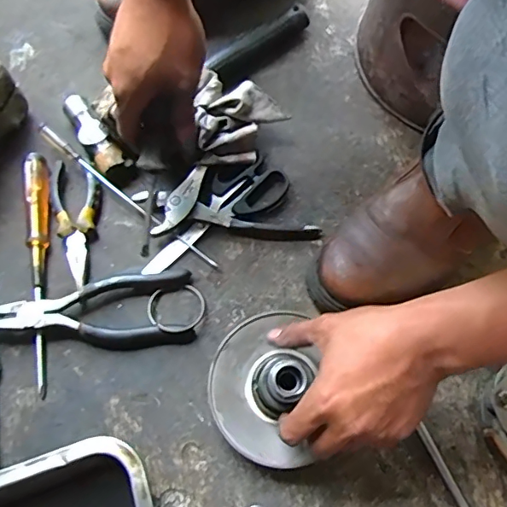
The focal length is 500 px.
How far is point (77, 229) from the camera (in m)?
0.516
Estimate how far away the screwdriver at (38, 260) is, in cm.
50.4
